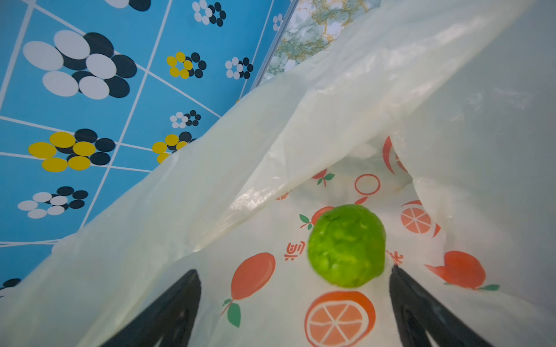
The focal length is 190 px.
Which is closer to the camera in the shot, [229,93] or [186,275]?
[186,275]

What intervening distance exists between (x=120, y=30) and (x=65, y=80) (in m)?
0.11

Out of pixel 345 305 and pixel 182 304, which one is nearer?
pixel 182 304

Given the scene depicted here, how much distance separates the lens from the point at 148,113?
0.39 metres

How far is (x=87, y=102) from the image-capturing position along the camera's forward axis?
1.069 feet

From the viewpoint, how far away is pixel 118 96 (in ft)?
1.14

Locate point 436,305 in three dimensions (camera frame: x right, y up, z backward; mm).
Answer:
(48, -44, -66)

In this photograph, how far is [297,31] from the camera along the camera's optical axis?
0.39m

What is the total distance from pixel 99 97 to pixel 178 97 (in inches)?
4.87

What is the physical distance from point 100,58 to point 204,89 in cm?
16.8

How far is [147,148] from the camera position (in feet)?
1.37

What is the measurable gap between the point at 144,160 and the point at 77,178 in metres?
0.11

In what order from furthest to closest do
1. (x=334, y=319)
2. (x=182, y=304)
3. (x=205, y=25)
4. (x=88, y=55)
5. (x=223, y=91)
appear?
(x=223, y=91) > (x=205, y=25) > (x=88, y=55) > (x=334, y=319) > (x=182, y=304)

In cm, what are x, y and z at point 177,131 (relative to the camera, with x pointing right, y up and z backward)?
(-26.8, 8.1, -44.4)

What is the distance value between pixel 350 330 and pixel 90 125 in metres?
0.48

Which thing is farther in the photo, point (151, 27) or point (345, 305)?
point (151, 27)

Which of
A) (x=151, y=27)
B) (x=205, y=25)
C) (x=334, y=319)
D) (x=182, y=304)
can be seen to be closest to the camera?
(x=182, y=304)

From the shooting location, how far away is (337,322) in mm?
158

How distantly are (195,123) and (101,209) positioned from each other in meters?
0.26

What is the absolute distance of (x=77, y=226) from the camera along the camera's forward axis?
405 mm

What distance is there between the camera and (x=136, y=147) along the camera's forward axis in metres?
0.41

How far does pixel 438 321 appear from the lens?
0.06m

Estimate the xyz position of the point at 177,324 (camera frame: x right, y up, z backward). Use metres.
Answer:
(-0.045, -0.057, -0.075)
